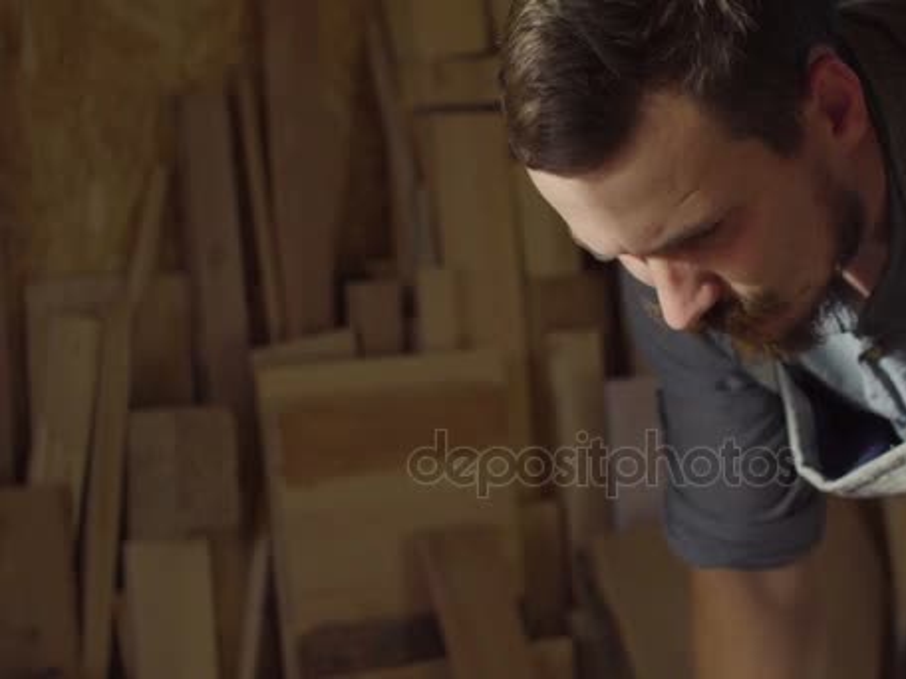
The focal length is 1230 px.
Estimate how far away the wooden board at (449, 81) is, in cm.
142.3
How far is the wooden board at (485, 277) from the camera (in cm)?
145.2
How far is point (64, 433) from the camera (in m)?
1.333
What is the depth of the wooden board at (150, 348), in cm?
139.2
